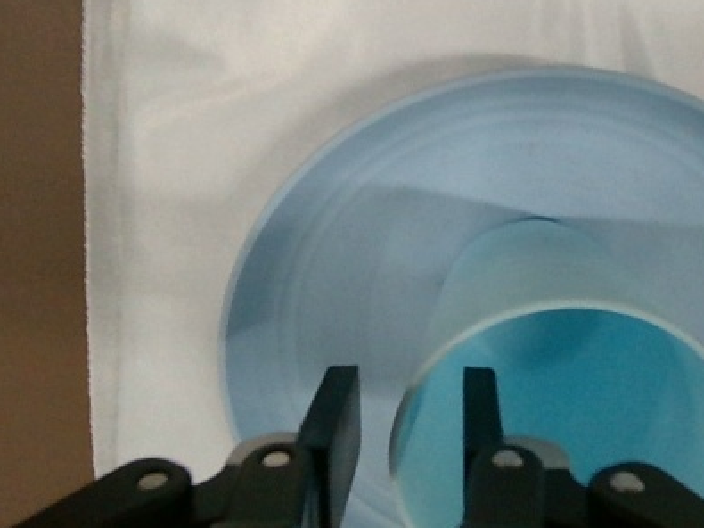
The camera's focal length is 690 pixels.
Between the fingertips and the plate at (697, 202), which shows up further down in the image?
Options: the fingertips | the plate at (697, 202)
the fingertips
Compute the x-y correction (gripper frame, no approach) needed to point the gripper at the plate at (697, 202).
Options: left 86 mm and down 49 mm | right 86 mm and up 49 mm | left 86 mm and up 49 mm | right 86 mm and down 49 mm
right 86 mm and up 49 mm
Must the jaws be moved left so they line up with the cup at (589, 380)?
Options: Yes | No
No
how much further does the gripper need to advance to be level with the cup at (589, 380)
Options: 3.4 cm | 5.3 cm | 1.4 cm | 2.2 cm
5.3 cm
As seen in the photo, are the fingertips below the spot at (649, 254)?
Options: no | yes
yes
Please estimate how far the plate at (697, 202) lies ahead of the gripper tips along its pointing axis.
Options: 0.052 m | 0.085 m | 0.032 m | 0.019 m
0.052 m
